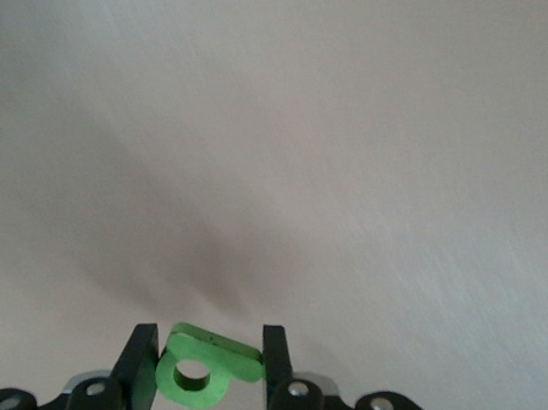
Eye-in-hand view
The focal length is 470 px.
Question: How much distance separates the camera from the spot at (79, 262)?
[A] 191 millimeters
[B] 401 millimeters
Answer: A

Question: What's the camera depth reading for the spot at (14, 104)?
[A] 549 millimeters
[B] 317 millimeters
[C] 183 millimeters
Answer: C

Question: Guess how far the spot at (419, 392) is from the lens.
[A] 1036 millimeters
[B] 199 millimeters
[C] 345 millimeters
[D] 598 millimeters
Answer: B

